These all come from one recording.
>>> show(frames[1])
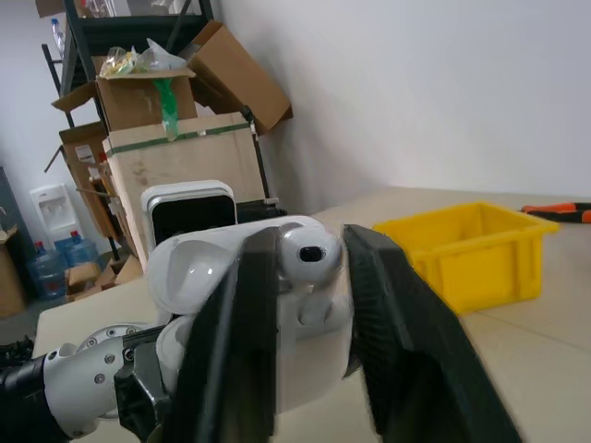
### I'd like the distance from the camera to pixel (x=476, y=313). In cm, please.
36.7

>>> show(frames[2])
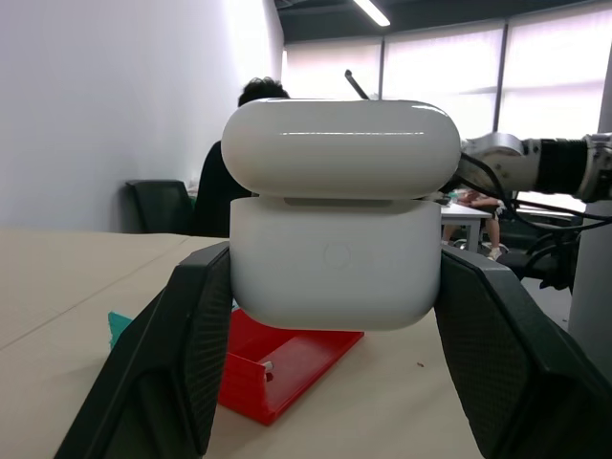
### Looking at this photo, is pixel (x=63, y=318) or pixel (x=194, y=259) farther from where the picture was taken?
pixel (x=63, y=318)

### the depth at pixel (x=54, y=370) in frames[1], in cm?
22.1

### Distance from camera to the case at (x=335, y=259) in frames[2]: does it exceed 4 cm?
Yep

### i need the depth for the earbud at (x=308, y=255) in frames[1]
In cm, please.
9.1

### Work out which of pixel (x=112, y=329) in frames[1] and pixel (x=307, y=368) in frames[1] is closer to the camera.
pixel (x=307, y=368) in frames[1]

